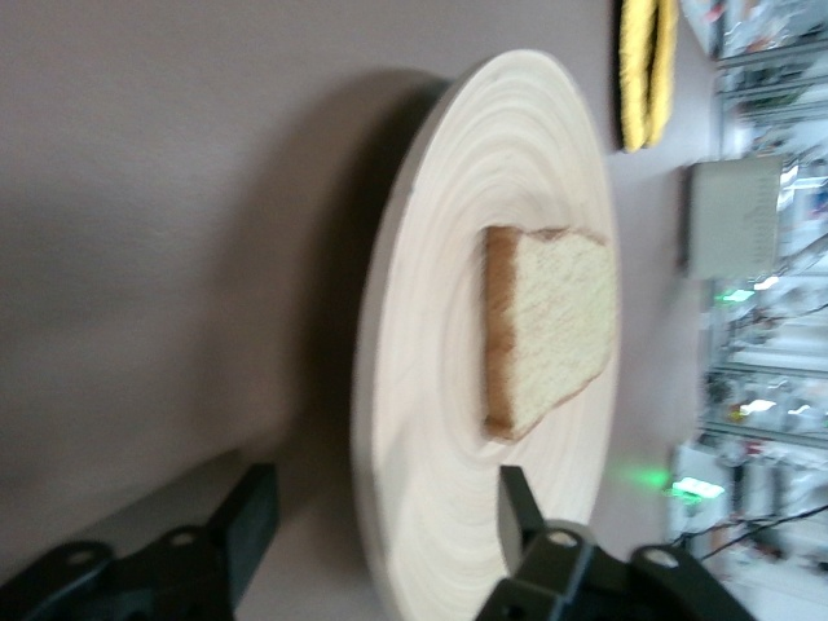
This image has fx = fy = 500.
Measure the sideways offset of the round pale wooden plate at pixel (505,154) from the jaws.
5.6 centimetres to the right
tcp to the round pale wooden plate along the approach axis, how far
11.2 centimetres
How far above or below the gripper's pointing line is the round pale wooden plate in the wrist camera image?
13.8 centimetres up
